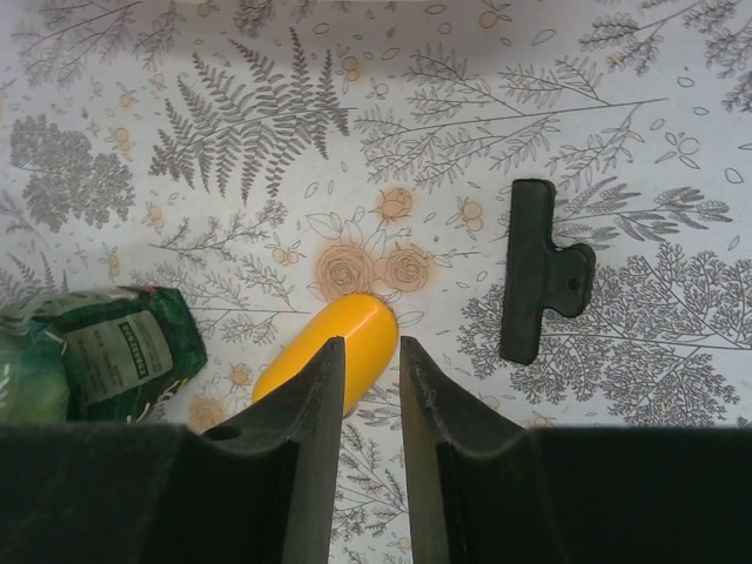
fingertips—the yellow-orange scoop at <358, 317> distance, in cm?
13.3

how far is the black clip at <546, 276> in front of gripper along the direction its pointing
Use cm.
7.7

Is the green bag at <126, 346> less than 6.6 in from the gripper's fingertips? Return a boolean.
false

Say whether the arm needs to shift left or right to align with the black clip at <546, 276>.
right

